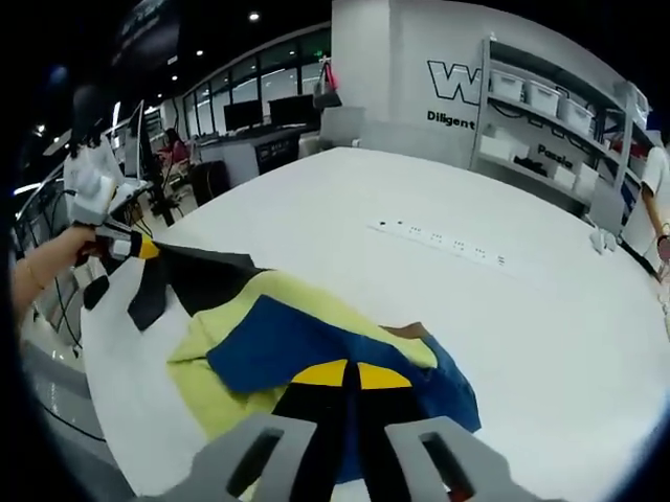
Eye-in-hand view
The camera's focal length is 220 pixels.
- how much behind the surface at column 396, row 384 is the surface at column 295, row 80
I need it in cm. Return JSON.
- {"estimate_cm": 253.6}
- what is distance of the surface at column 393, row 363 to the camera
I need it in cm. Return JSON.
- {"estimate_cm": 11.9}
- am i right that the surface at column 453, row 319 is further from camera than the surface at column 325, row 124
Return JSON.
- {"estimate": false}
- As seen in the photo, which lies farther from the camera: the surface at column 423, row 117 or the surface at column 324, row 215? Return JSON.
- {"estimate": "surface at column 423, row 117"}
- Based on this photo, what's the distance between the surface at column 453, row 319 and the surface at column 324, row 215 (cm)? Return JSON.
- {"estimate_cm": 30.5}
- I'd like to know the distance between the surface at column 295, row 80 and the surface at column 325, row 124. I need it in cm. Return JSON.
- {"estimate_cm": 176.8}
